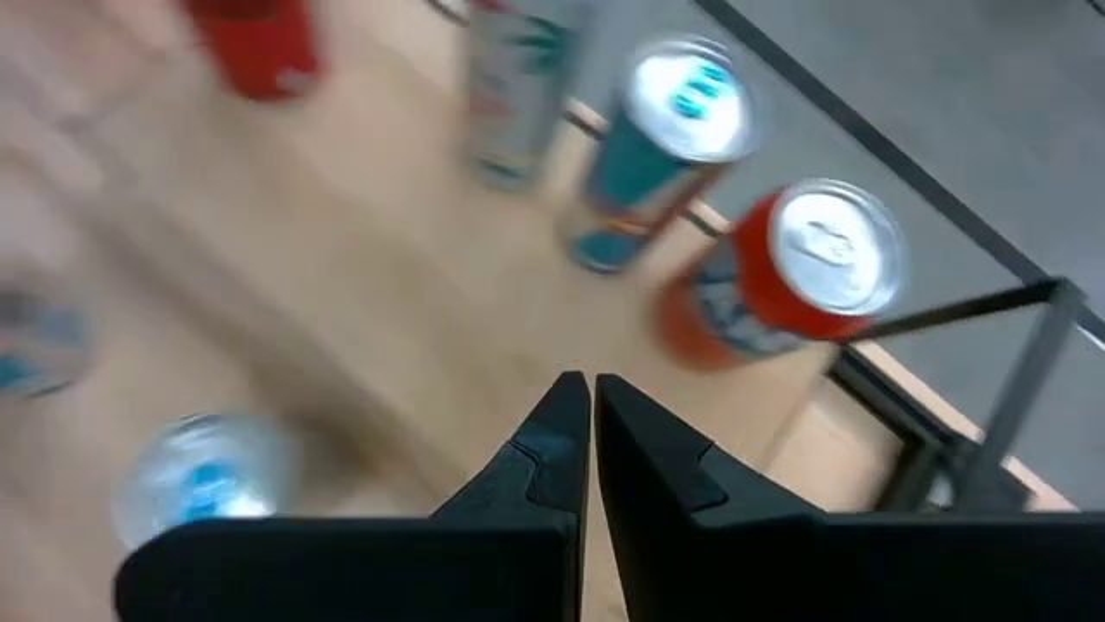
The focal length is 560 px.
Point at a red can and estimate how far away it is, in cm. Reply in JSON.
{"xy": [800, 275], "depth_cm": 20.4}
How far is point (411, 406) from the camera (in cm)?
28.8
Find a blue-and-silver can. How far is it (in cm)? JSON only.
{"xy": [524, 31], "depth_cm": 19.8}
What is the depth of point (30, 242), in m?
0.319
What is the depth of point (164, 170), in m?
0.297
